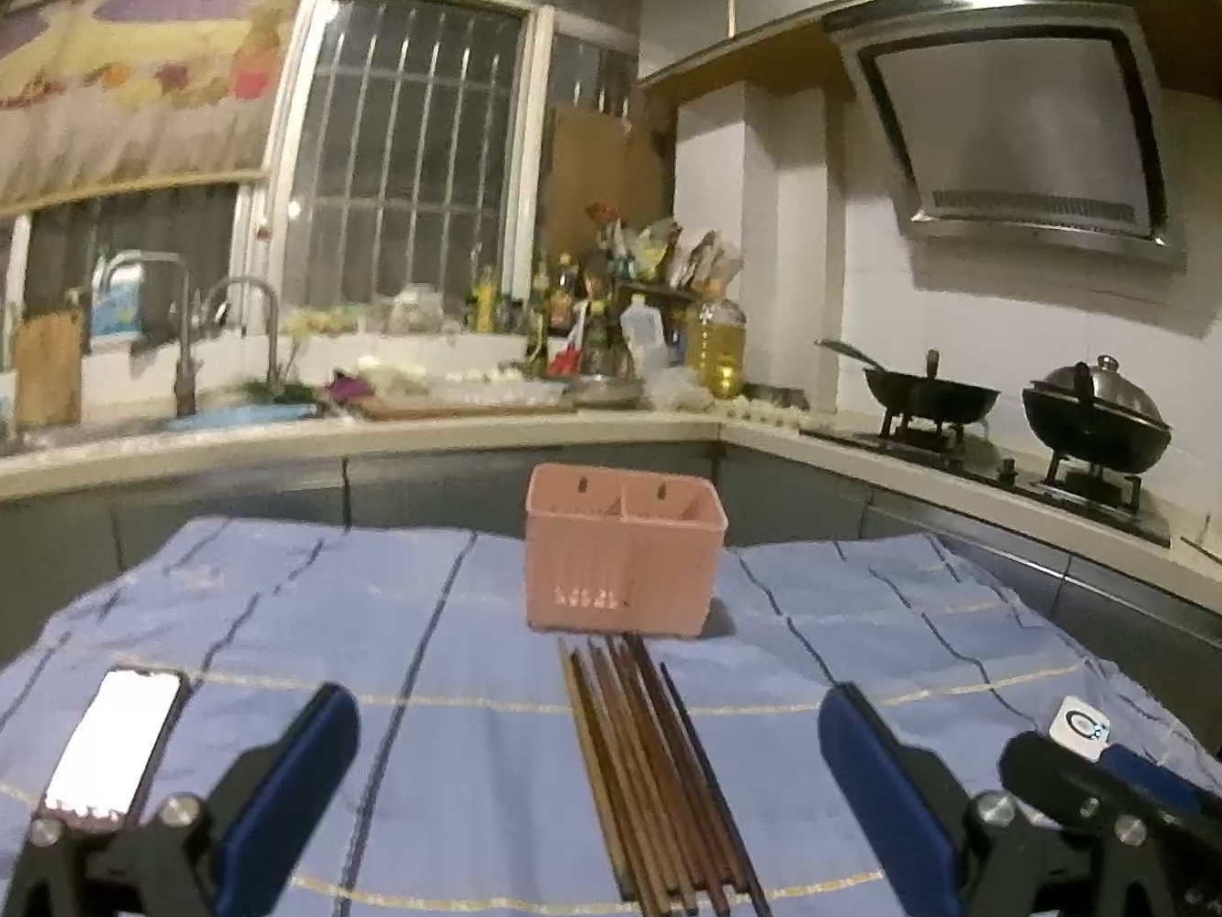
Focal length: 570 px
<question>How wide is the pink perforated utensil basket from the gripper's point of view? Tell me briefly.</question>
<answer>15.5 cm wide.</answer>
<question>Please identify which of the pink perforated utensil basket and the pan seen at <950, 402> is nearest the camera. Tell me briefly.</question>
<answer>The pink perforated utensil basket, by the look of it.</answer>
